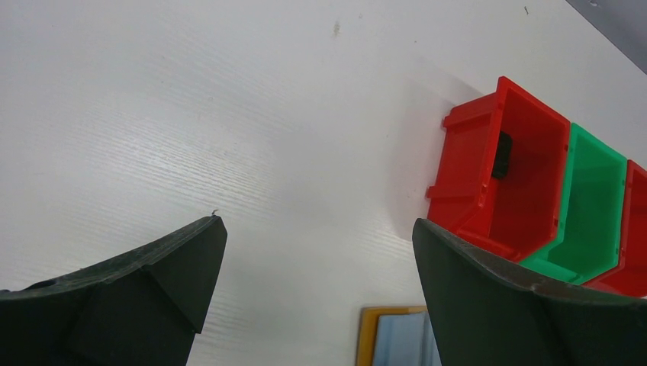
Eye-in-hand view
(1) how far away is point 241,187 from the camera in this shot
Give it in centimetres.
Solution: 29.6
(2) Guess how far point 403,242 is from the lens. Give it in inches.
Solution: 14.3
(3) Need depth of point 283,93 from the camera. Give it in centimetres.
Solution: 32.0
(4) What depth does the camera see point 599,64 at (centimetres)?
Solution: 55.6
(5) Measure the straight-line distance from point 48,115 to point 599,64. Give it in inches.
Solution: 29.7
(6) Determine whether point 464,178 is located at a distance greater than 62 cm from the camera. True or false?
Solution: False
